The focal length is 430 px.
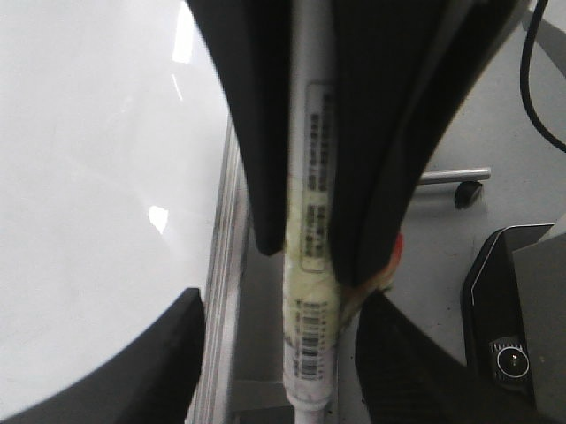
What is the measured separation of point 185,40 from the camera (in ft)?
0.880

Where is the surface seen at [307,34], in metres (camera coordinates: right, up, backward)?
(0.004, 0.024, -0.066)

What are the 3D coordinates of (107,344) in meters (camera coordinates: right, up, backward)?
(-0.079, -0.068, -0.198)

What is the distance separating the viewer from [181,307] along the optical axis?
9.7 centimetres

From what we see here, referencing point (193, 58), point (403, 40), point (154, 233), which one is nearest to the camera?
point (403, 40)

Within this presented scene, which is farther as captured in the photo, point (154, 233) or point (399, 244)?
point (154, 233)

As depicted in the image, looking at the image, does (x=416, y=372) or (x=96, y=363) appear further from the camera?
(x=96, y=363)

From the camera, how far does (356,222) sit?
0.255 feet

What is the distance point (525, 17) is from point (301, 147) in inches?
37.29

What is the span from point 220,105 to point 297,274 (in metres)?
0.193

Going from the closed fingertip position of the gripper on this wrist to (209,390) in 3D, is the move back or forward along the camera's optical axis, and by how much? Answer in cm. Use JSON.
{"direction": "forward", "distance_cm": 2.6}

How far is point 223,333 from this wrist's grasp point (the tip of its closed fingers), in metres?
0.039

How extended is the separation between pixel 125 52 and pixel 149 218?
0.318 ft

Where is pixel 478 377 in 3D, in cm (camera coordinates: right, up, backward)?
(3.3, -3.1, -7.4)

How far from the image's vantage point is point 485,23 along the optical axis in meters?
0.063

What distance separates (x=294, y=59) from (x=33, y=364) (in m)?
0.182

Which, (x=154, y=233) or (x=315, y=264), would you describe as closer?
(x=315, y=264)

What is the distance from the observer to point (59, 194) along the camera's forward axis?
210 mm

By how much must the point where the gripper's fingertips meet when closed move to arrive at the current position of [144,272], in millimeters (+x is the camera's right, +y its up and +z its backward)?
(-68, -5, -99)

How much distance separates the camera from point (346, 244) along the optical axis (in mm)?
82

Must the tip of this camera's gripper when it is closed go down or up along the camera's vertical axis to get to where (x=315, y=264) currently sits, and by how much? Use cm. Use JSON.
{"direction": "up", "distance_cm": 1.9}

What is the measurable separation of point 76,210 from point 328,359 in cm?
15.7

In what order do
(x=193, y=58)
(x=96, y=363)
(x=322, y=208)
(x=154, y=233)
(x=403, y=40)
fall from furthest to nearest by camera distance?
(x=193, y=58) > (x=154, y=233) > (x=96, y=363) > (x=322, y=208) > (x=403, y=40)

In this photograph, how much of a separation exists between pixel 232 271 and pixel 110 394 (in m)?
0.091

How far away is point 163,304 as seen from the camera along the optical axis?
0.215 metres

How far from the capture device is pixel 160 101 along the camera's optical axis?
0.248 meters

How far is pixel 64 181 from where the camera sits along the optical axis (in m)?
0.212
